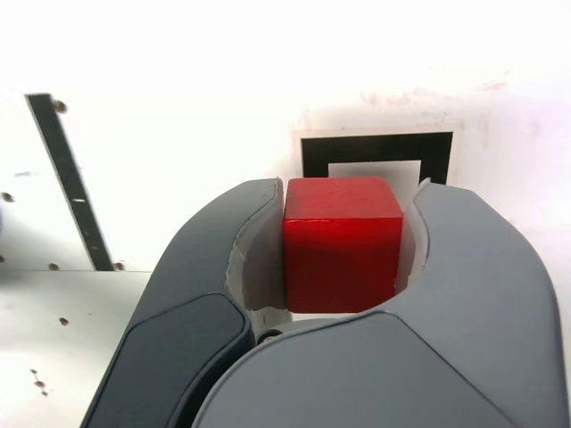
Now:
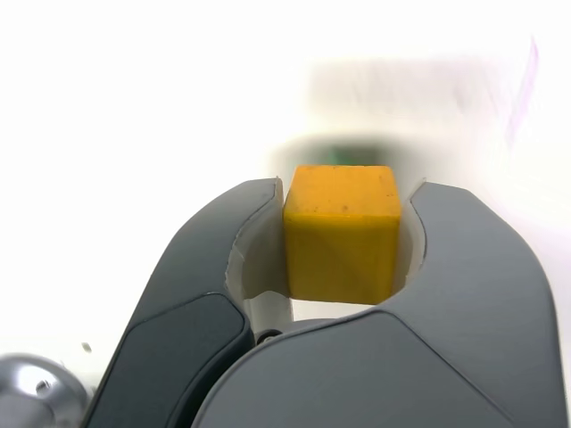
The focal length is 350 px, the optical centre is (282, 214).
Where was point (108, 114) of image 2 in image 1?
out of view
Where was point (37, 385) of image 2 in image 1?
out of view
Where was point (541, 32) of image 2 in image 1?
out of view
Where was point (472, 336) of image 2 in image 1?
on the gripper
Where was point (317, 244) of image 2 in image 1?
moved
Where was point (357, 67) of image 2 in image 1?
out of view
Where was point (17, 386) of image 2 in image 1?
out of view
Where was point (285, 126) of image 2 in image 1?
out of view
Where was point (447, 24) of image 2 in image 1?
out of view
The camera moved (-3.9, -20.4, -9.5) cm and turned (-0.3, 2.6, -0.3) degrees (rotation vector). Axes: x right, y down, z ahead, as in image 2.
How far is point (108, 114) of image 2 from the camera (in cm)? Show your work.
Match in image 1: out of view, so can't triangulate
Estimated depth ≈ 23.0 cm
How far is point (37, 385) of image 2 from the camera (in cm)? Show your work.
Match in image 1: out of view, so can't triangulate
Estimated depth ≈ 34.0 cm
